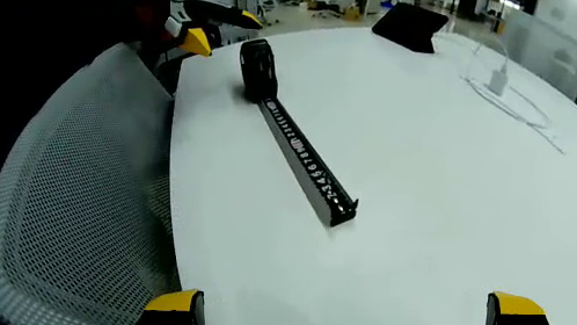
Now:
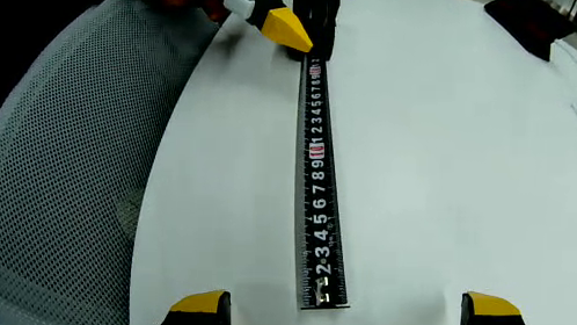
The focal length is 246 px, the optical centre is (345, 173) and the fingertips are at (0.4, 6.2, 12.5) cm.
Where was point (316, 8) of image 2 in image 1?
[247, 55]
